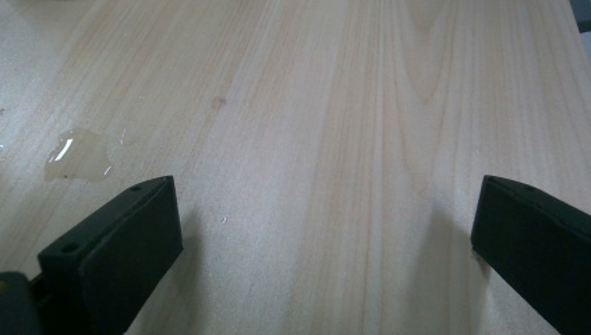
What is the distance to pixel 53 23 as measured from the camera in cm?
14.2

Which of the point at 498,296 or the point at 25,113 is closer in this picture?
the point at 498,296

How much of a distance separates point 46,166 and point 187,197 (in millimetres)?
54

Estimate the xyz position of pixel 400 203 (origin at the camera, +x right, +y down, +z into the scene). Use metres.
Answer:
(0.036, 0.012, 0.102)

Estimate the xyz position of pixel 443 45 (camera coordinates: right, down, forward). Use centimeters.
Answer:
(6.7, -5.5, 13.6)

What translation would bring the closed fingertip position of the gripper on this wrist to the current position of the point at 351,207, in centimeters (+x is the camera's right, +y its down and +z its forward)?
(0.9, 0.6, -1.2)

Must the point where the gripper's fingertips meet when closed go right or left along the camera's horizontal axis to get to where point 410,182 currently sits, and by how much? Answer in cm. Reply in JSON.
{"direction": "right", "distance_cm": 3.1}

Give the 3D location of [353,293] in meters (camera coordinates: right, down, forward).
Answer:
(0.017, 0.037, 0.090)

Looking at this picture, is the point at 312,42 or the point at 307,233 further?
the point at 312,42

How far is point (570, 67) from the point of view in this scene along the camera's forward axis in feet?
0.426

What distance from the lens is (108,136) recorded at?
11.4 cm

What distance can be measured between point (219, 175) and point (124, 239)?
1.83 inches

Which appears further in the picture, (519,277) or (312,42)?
(312,42)

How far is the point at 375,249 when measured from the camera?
96mm

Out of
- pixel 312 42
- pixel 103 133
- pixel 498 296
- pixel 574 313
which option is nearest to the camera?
pixel 574 313

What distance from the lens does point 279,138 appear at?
11.4cm

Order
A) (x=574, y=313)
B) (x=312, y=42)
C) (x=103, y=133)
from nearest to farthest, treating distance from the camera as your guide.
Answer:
(x=574, y=313)
(x=103, y=133)
(x=312, y=42)

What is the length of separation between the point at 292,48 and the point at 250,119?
0.042 metres

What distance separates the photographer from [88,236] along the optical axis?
57 millimetres

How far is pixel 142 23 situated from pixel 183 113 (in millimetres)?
60

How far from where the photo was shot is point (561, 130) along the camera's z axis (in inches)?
4.55

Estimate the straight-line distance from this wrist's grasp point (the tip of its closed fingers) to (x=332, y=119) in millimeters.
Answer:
27

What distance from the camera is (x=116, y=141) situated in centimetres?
11.3

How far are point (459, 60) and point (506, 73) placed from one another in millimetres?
20

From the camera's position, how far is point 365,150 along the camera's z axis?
0.112m

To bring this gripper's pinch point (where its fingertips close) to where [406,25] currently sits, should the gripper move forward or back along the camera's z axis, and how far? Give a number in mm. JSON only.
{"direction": "forward", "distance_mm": 28}

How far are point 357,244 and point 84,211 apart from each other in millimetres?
91
